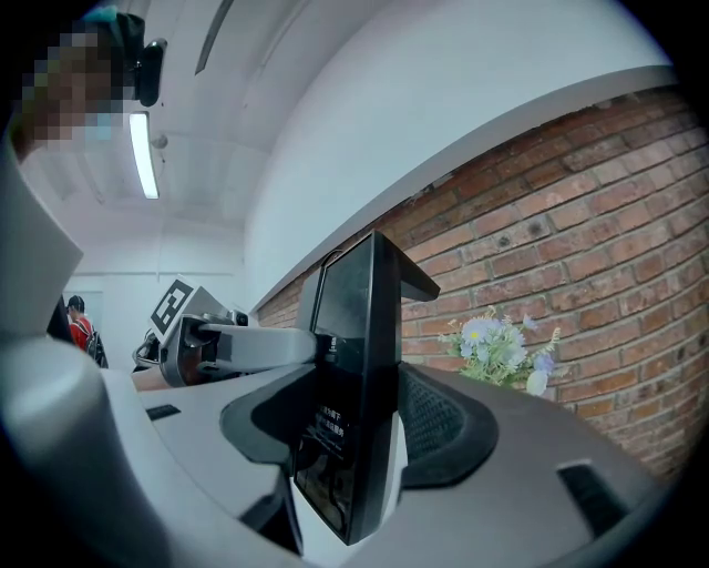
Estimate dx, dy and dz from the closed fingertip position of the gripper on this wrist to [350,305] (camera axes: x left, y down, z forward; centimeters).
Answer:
(-0.3, -3.6, 1.1)

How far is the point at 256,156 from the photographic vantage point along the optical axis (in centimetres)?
164.8

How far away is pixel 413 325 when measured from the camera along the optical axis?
0.528 m

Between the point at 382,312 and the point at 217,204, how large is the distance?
3.357 m

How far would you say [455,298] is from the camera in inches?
16.94

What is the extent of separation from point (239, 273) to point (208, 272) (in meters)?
0.534

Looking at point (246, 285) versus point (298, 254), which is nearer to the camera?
point (298, 254)

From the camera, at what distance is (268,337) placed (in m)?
0.105

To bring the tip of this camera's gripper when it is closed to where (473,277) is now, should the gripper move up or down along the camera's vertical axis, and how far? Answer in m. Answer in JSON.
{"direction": "up", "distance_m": 0.065}

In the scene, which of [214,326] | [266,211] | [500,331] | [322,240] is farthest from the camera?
[266,211]

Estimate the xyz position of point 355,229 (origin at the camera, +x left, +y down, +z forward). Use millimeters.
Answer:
(4, -209, 640)

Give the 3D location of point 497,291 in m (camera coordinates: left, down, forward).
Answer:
(-0.357, 0.023, 0.348)

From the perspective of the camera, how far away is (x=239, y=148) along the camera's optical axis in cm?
143.8

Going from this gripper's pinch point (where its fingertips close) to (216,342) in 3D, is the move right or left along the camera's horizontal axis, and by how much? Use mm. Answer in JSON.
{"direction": "left", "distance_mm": 102}

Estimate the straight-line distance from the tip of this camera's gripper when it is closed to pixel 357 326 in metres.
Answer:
0.025

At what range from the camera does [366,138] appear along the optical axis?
1.594 feet

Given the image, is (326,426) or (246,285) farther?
(246,285)

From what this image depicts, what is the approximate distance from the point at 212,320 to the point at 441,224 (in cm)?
55.6

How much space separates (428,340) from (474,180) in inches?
19.53

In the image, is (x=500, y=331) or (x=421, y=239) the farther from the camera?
(x=421, y=239)

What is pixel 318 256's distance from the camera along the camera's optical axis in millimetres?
842

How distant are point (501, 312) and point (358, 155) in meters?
0.660

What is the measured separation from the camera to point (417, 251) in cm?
52.3

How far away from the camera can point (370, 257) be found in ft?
0.384

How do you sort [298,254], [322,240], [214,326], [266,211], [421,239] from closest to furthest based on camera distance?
[214,326] < [421,239] < [322,240] < [298,254] < [266,211]

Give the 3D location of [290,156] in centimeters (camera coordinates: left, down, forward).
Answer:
(49.3, -94.8, 104.8)

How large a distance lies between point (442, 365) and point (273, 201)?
1.621 metres
